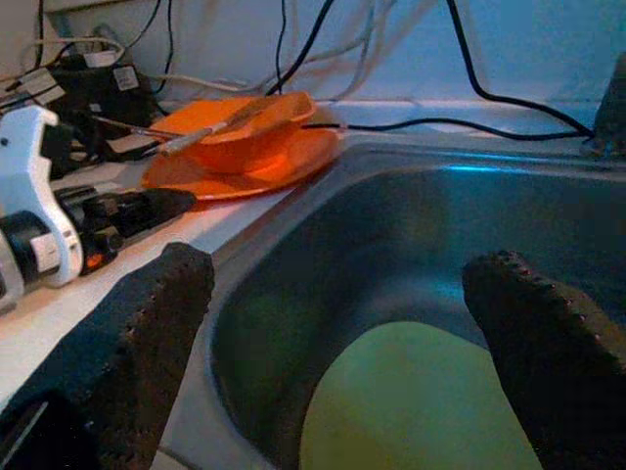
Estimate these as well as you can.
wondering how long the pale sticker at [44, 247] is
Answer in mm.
Approx. 23 mm
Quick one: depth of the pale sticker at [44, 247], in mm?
Approx. 248 mm
